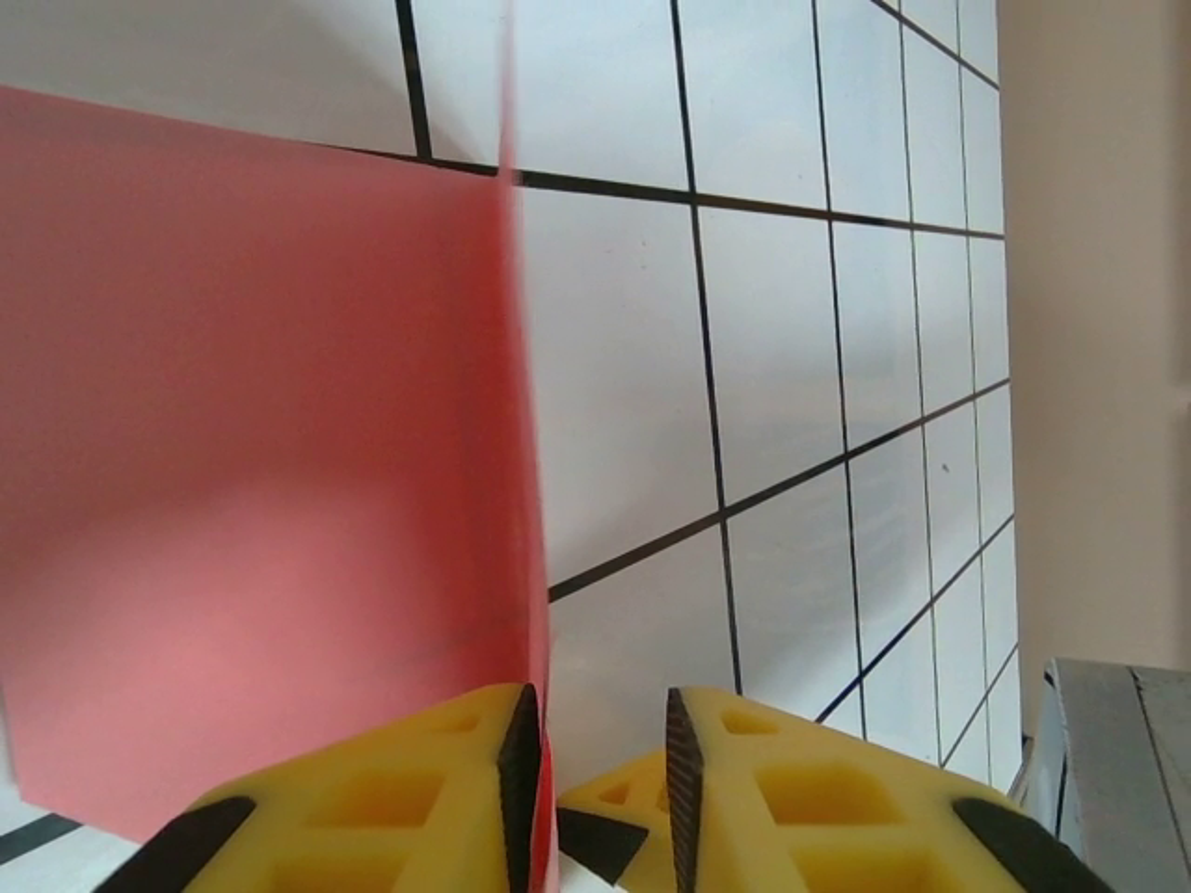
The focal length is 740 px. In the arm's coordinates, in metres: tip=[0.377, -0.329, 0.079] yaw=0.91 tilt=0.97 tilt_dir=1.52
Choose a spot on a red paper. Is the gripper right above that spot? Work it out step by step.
Red paper: at (270, 534)
Where the gripper would land: (326, 640)
Offset right in the image ≈ -0.011 m
Offset up in the image ≈ 0.021 m
Image right, in the arm's axes = (cos(yaw), sin(yaw)) = (cos(0.91), sin(0.91)) = (0.614, 0.790)
Image up, in the arm's axes = (-sin(yaw), cos(yaw)) = (-0.790, 0.614)
Move = offset right × image right + offset up × image up = -0.011 × (0.614, 0.790) + 0.021 × (-0.790, 0.614) = (-0.023, 0.004) m
New position = tip + move = (0.377, -0.329) + (-0.023, 0.004) = (0.354, -0.325) m
Distance to move = √((-0.023)² + 0.004²) = 0.023 m
Lined up (within 0.02 m)? 0.023 ≥ 0.02, so no
